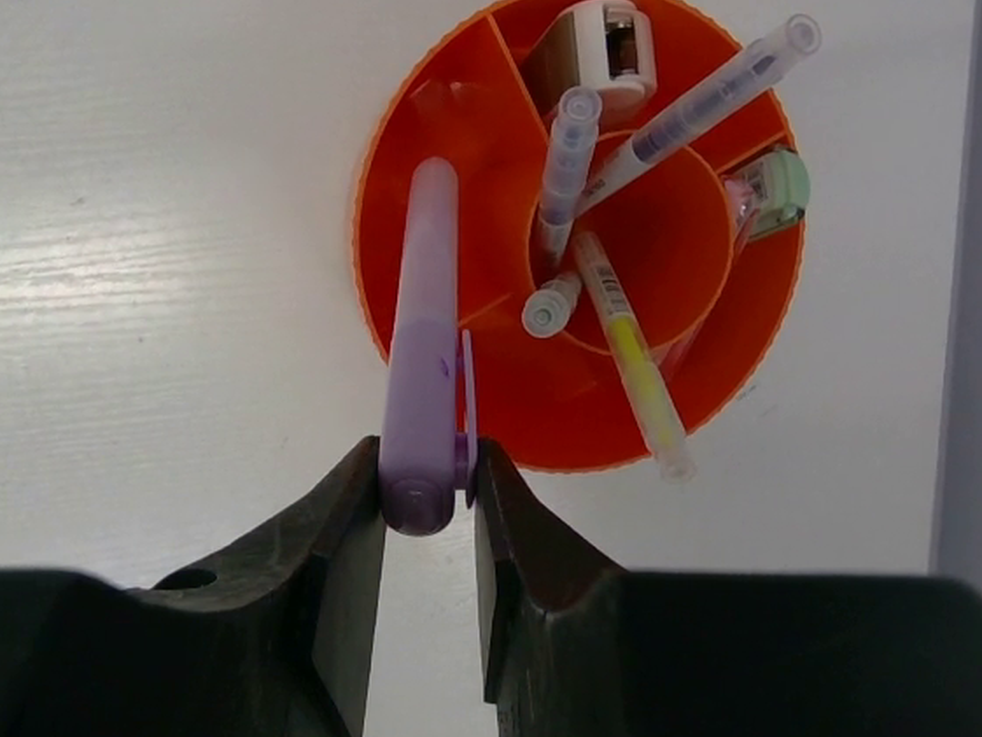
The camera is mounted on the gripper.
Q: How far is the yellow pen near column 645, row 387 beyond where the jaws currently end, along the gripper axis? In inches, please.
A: 1.0 in in the pointing direction.
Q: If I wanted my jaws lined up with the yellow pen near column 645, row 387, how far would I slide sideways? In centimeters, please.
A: 5.2 cm right, more or less.
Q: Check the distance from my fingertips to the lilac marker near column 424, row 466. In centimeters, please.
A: My estimate: 2.5 cm.
